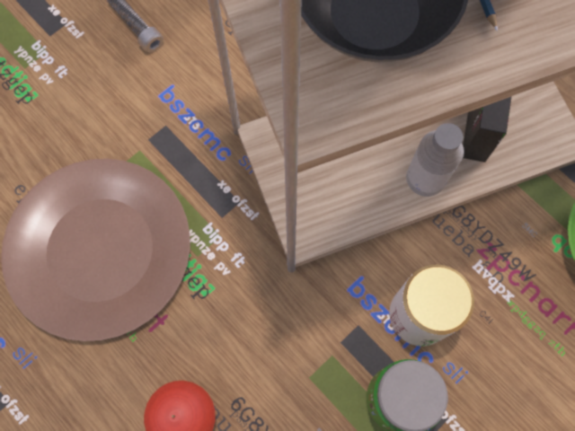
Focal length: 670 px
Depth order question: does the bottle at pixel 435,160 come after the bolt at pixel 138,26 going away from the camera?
No.
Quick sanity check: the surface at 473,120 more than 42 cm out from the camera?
Yes.
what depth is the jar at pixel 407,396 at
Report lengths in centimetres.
67.5
